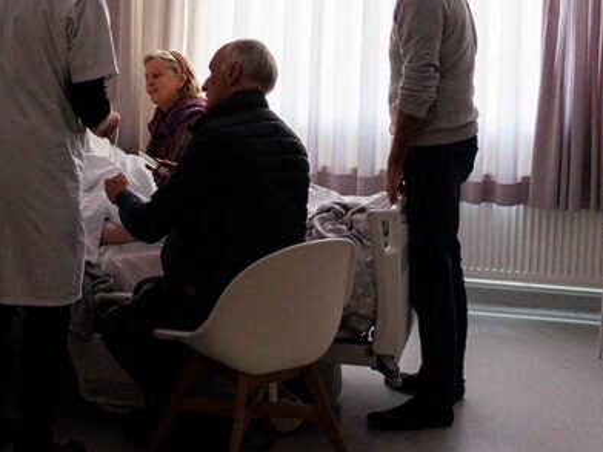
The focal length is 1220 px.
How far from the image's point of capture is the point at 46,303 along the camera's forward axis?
120 inches

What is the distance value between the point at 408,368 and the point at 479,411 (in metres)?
0.47

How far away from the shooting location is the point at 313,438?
3.50 meters

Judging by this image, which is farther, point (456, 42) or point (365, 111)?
point (365, 111)

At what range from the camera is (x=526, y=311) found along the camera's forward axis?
16.3 ft

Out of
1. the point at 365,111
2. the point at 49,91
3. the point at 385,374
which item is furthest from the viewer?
the point at 365,111

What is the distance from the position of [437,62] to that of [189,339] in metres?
1.11

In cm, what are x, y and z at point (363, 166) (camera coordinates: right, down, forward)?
(25, -24, 485)

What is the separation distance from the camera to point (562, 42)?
458 centimetres

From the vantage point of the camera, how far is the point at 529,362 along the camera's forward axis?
4.31 meters

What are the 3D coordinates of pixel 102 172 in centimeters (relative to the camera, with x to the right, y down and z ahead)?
(-63, -17, 383)

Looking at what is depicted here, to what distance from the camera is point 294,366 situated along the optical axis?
2917mm

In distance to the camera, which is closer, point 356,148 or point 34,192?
point 34,192

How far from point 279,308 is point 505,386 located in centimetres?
149

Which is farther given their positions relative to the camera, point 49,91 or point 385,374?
point 385,374

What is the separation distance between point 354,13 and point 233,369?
2271mm

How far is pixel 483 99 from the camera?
4.74m

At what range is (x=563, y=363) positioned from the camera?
4305mm

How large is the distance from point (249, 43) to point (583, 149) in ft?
6.67

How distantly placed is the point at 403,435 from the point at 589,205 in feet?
5.09

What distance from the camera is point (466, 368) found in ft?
13.9

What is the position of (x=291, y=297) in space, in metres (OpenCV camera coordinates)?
(-0.02, 0.16, 2.78)

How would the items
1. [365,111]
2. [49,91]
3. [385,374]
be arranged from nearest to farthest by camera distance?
[49,91] < [385,374] < [365,111]
